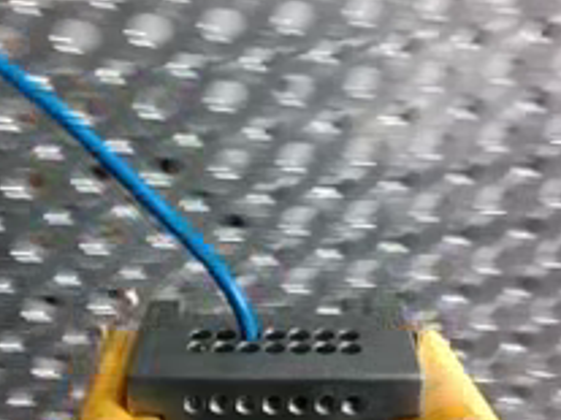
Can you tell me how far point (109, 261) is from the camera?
24.9 centimetres

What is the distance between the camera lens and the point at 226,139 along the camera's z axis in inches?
9.46

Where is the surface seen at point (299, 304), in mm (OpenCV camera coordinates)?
(6, 30, 260)

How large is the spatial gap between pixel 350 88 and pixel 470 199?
0.052 metres

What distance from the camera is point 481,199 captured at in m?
0.255

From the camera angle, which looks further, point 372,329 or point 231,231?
point 231,231

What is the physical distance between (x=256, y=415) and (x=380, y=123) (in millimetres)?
146

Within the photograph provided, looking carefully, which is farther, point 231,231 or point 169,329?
point 231,231

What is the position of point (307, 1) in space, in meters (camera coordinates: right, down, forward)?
(0.007, -0.058, 0.231)

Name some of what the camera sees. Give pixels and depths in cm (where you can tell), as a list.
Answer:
- connector [275,367]: 11.4 cm
- cable [55,107]

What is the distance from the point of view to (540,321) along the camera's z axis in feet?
0.890

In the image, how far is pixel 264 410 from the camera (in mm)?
113

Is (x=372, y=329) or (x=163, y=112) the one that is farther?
(x=163, y=112)

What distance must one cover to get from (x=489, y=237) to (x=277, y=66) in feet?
0.284

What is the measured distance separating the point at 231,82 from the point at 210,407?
0.139 meters

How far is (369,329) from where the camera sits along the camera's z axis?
0.122 meters

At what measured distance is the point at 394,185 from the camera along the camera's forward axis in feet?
0.820

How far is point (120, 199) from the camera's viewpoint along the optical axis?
24.3cm
